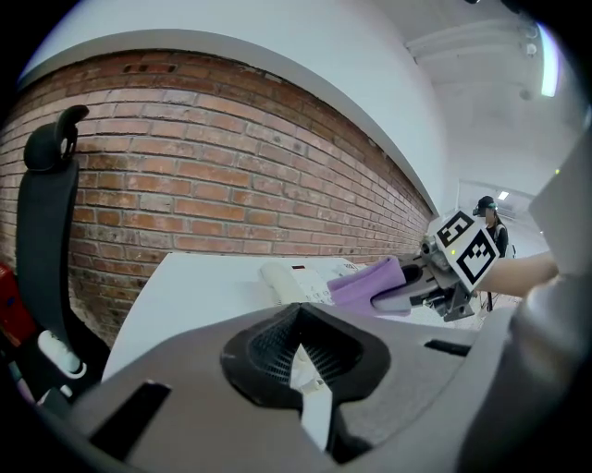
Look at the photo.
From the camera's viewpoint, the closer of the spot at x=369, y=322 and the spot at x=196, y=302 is the spot at x=369, y=322.
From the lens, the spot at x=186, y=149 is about 32cm away.
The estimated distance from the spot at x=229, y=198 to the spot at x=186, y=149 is 21cm.
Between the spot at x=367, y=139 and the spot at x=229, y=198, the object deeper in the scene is the spot at x=367, y=139.
